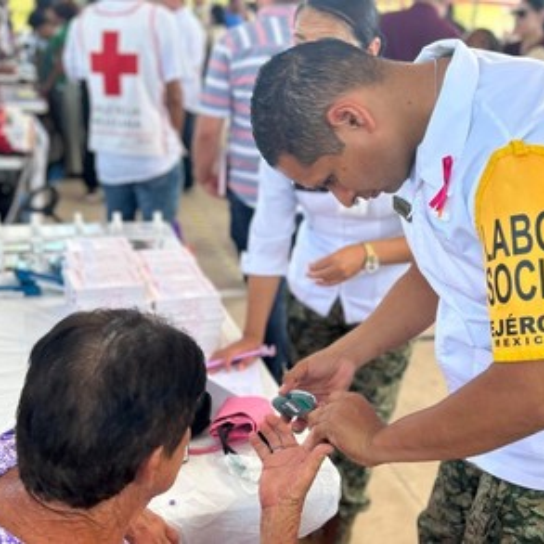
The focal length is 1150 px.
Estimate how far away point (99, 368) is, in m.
1.640
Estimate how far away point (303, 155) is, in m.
1.694
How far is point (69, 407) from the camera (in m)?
1.621
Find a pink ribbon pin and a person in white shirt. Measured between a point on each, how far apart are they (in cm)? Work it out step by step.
Pink ribbon pin: at (442, 190), depth ≈ 169.5 cm
Person in white shirt: at (502, 283), depth ≈ 158.4 cm
Offset across the image ≈ 15.4 cm
Depth offset = 169.5 − 158.4 = 11.1 cm
Total distance = √(offset across the image² + depth offset²) = √(15.4² + 11.1²) = 19.0 cm
